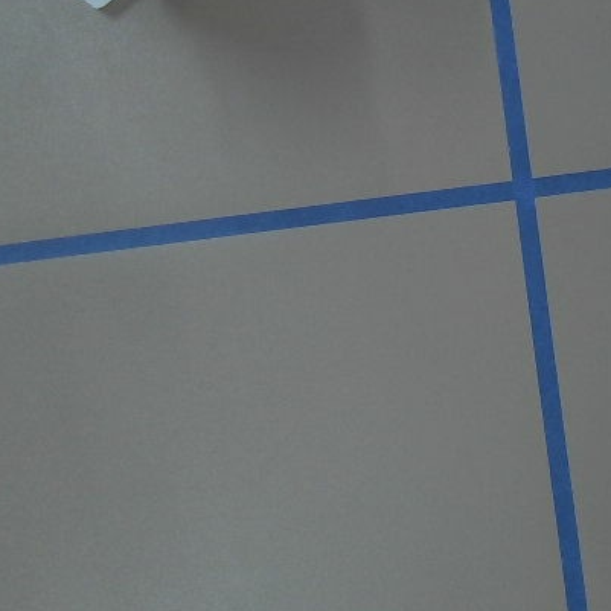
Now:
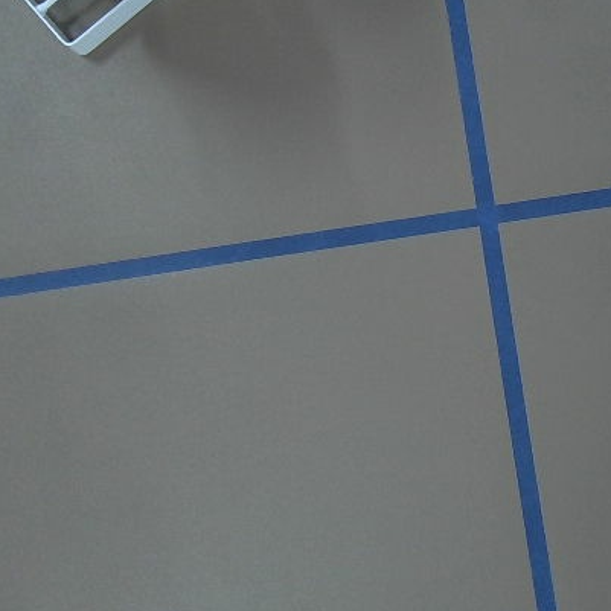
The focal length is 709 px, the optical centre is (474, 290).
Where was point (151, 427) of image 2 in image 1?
[167, 403]
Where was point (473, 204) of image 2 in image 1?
[509, 177]
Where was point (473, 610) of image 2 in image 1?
[499, 599]
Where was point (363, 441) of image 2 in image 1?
[388, 422]
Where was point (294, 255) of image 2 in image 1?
[319, 226]
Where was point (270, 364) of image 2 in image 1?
[292, 341]
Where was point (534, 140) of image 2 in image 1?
[575, 110]
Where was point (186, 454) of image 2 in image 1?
[203, 432]
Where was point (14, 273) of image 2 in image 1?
[24, 239]
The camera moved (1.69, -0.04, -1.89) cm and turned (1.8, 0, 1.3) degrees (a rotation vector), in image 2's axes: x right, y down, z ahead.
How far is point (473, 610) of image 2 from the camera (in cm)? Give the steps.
In image 1: (499, 599)
Lens distortion: small
Corrected for the turn = (499, 599) rotated by (-1.8, 0, -1.3) degrees = (507, 625)
Parallax in x = 507 - 473 = 34 px
Pixels from centre = 507 - 474 = 33 px
Depth = (focal length * move right - pixels from centre * move ahead) / parallax = (709 * 1.69 - 33 * (-1.89)) / 34 = (1198.21 - (-62.37)) / 34 = 1260.58 / 34 = 37.1 cm
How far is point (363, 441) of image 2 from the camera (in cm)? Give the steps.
In image 1: (388, 422)
Lens distortion: small
Corrected for the turn = (388, 422) rotated by (-1.8, 0, -1.3) degrees = (391, 447)
Parallax in x = 391 - 363 = 28 px
Pixels from centre = 391 - 474 = -83 px
Depth = (focal length * move right - pixels from centre * move ahead) / parallax = (709 * 1.69 - (-83) * (-1.89)) / 28 = (1198.21 - 156.87) / 28 = 1041.34 / 28 = 37.2 cm
